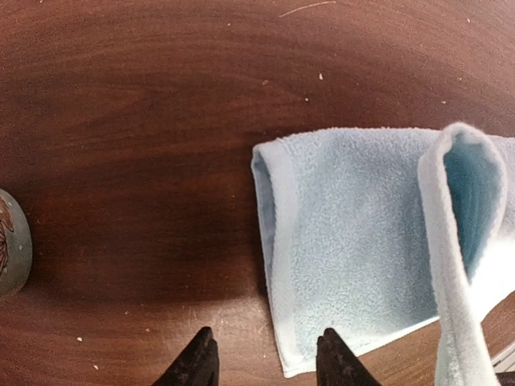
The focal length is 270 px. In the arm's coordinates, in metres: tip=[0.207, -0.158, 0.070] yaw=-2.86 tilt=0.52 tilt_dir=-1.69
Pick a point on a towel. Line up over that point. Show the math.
Towel: at (360, 221)
Where the gripper would land: (243, 295)
Error right in the picture ≈ 0.066 m
Error up in the picture ≈ 0.044 m
Picture right, in the arm's axes = (cos(yaw), sin(yaw)) = (cos(-2.86), sin(-2.86)) = (-0.961, -0.278)
Picture up, in the arm's axes = (-sin(yaw), cos(yaw)) = (0.278, -0.961)
Move = error right · picture right + error up · picture up = 0.066 · (-0.961, -0.278) + 0.044 · (0.278, -0.961) = (-0.051, -0.061) m
Target = tip + move = (0.207, -0.158) + (-0.051, -0.061) = (0.156, -0.219) m
Length of the move = √((-0.051)² + (-0.061)²) = 0.080 m
Already lined up (within 0.02 m)? 0.080 ≥ 0.02, so no
